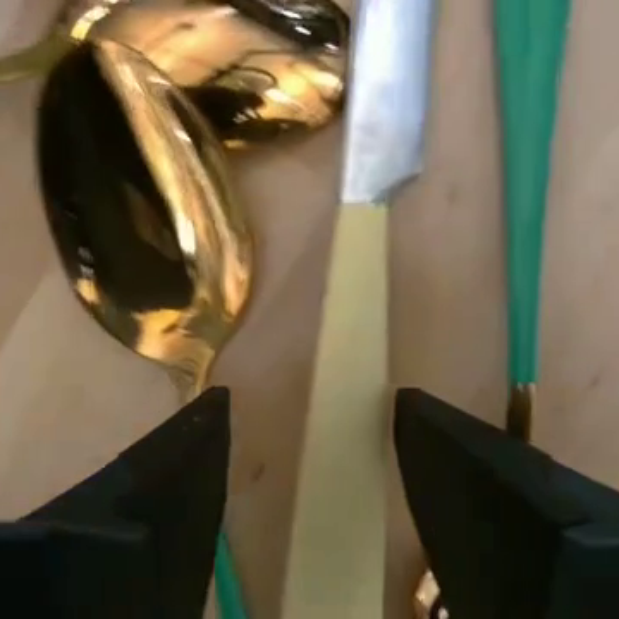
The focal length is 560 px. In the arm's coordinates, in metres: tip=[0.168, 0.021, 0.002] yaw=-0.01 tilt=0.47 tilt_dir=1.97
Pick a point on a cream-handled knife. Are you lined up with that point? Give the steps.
Cream-handled knife: pixel (336, 547)
Going straight down, the gripper lands at: (303, 408)
Error right in the picture ≈ 0.006 m
Error up in the picture ≈ -0.028 m
Picture right, in the arm's axes = (cos(yaw), sin(yaw)) = (cos(-0.01), sin(-0.01)) = (1.000, -0.010)
Picture up, in the arm's axes = (-sin(yaw), cos(yaw)) = (0.010, 1.000)
Move = error right × picture right + error up × picture up = 0.006 × (1.000, -0.010) + (-0.028) × (0.010, 1.000) = (0.006, -0.028) m
Target = tip + move = (0.168, 0.021) + (0.006, -0.028) = (0.174, -0.007) m
Length of the move = √(0.006² + (-0.028)²) = 0.029 m
Lined up (within 0.02 m)? 0.029 ≥ 0.02, so no
